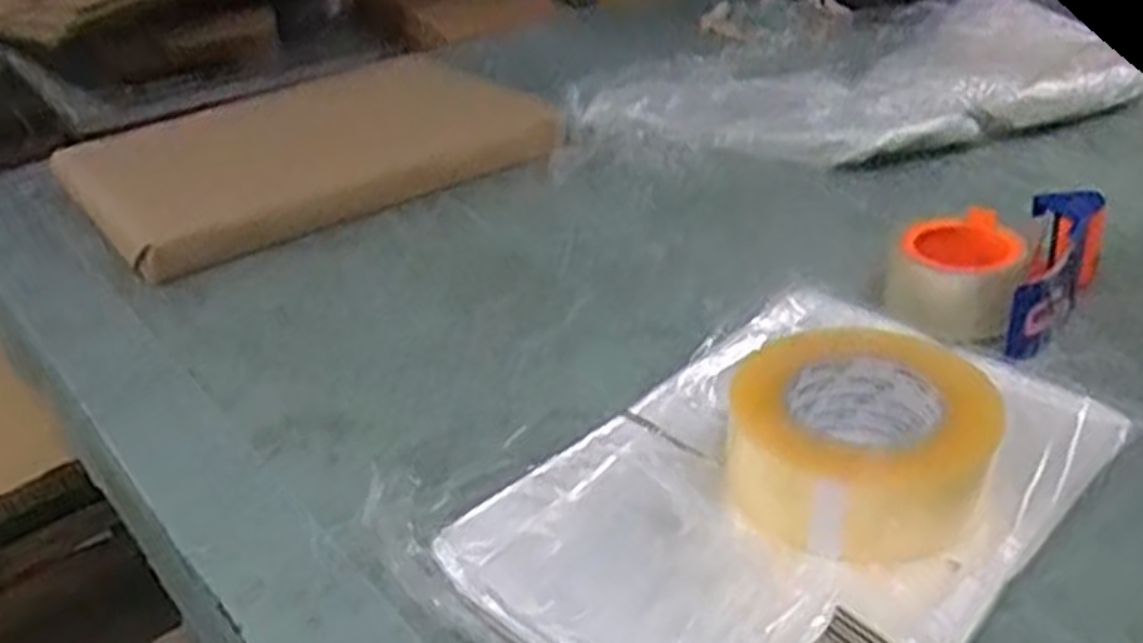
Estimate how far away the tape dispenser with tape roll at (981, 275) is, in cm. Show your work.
Opposite edges: (886, 272), (1096, 272)
True size ≈ 14.4 cm
Apparent size = 1096 − 886 = 210 px
Focal length ≈ 1050 px
Depth = focal length × true size ÷ apparent size = 1050 × 14.4 ÷ 210 = 72.0 cm
